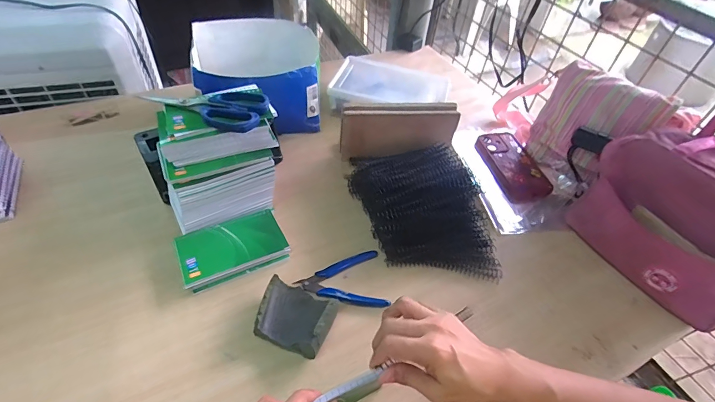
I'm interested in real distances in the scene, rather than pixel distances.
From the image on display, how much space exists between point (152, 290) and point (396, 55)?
0.919m

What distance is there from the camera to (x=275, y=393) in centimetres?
42.1

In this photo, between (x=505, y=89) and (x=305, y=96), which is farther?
(x=505, y=89)

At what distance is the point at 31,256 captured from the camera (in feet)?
1.749

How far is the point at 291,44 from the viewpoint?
0.790m

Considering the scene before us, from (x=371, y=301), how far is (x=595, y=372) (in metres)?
0.299

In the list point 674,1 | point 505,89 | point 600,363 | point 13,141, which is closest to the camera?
point 600,363

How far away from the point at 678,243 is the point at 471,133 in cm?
41.5

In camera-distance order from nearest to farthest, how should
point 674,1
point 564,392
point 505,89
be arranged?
point 564,392 < point 674,1 < point 505,89

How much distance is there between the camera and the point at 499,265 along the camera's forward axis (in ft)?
1.850

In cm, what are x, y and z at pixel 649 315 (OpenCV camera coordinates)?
(42.5, 16.7, 54.1)

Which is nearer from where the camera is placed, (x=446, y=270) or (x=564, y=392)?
(x=564, y=392)

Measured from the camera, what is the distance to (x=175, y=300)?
0.485 meters

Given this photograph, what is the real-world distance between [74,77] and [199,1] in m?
1.779

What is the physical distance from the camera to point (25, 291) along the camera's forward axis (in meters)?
0.492

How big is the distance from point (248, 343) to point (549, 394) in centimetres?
33.2

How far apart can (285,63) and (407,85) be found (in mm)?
275

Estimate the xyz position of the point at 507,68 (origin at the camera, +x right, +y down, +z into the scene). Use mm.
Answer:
(372, -329, 924)

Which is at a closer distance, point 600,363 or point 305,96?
point 600,363

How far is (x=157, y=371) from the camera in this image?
436mm

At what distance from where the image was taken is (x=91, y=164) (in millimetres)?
664

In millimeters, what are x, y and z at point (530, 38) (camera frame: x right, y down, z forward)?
(390, -366, 835)

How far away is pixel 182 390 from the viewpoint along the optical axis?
0.423 metres
